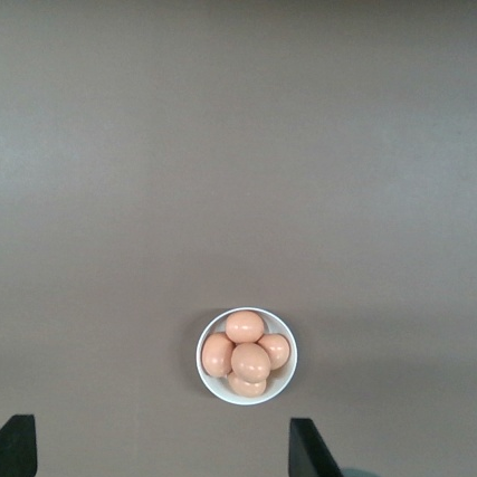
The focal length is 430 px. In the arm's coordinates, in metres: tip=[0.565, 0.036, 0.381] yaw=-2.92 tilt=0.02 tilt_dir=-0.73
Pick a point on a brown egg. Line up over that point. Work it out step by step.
Brown egg: at (275, 343)
Going straight down, the gripper lands at: (186, 286)
Error right in the image ≈ 0.106 m
Error up in the image ≈ -0.064 m
Image right, in the arm's axes = (cos(yaw), sin(yaw)) = (cos(-2.92), sin(-2.92)) = (-0.976, -0.220)
Image up, in the arm's axes = (-sin(yaw), cos(yaw)) = (0.220, -0.976)
Move = error right × image right + error up × image up = 0.106 × (-0.976, -0.220) + (-0.064) × (0.220, -0.976) = (-0.118, 0.039) m
Goal = tip + move = (0.565, 0.036) + (-0.118, 0.039) = (0.447, 0.075) m
Distance to move = √((-0.118)² + 0.039²) = 0.124 m
Lined up to begin with (within 0.02 m)? 0.124 ≥ 0.02, so no
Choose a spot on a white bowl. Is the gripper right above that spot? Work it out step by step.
White bowl: at (279, 377)
Going straight down, the gripper lands at: (186, 286)
Error right in the image ≈ 0.112 m
Error up in the image ≈ -0.107 m
Image right, in the arm's axes = (cos(yaw), sin(yaw)) = (cos(-2.92), sin(-2.92)) = (-0.976, -0.220)
Image up, in the arm's axes = (-sin(yaw), cos(yaw)) = (0.220, -0.976)
Move = error right × image right + error up × image up = 0.112 × (-0.976, -0.220) + (-0.107) × (0.220, -0.976) = (-0.133, 0.080) m
Goal = tip + move = (0.565, 0.036) + (-0.133, 0.080) = (0.432, 0.116) m
Distance to move = √((-0.133)² + 0.080²) = 0.155 m
Lined up (within 0.02 m)? 0.155 ≥ 0.02, so no
